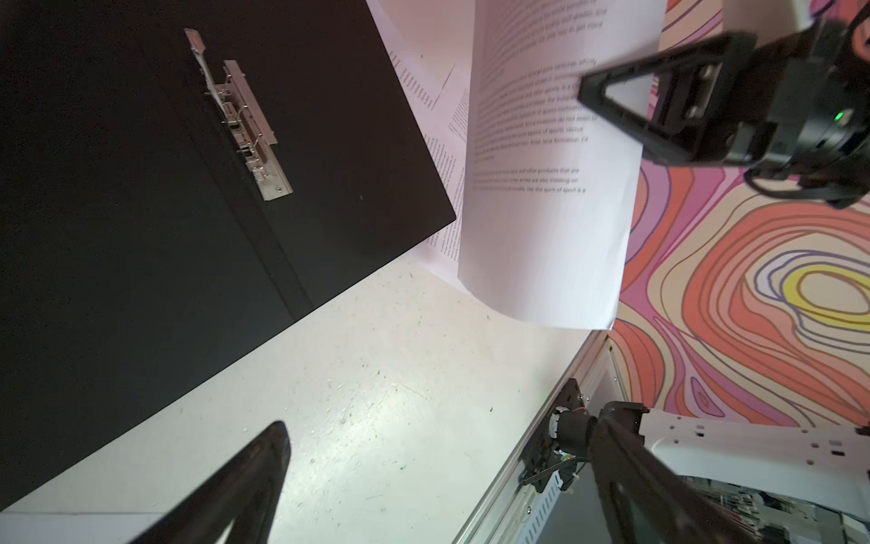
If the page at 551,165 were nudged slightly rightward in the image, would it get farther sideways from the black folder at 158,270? Yes.
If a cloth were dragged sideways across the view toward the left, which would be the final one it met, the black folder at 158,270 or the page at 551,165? The black folder.
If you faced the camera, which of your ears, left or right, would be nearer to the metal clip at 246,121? Right.
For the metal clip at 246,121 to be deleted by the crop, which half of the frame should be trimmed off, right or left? Left.
